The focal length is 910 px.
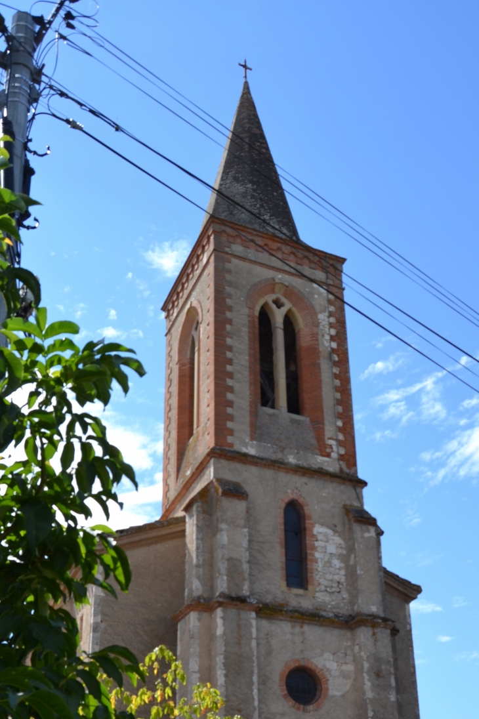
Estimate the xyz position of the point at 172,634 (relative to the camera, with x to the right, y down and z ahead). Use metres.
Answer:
(-1.31, 5.40, 17.91)

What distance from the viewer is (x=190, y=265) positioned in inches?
945

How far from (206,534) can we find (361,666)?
393 centimetres

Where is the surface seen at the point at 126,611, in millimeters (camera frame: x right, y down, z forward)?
(-2200, 4890, 17688)

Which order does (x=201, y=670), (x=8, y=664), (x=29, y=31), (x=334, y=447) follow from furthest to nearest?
(x=334, y=447), (x=201, y=670), (x=29, y=31), (x=8, y=664)

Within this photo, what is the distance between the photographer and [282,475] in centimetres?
1952

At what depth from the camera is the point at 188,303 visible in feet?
78.5

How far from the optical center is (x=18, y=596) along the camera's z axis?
473 cm

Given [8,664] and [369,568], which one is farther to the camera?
[369,568]

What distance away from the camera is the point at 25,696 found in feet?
11.6

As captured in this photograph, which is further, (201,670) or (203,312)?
(203,312)

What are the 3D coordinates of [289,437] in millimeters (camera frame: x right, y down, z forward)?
(1125, 1757, 20391)

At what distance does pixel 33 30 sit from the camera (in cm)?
781

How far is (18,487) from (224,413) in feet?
48.6

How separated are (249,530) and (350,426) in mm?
4197

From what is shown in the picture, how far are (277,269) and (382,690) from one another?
33.8ft

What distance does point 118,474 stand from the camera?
16.5 feet

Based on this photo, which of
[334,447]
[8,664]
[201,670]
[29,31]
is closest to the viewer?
[8,664]

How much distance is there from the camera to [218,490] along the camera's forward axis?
1841 centimetres

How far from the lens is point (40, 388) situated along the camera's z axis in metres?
5.01

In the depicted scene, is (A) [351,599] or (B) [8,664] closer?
(B) [8,664]

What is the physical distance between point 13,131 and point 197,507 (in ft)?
39.9

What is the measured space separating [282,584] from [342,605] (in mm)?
1396
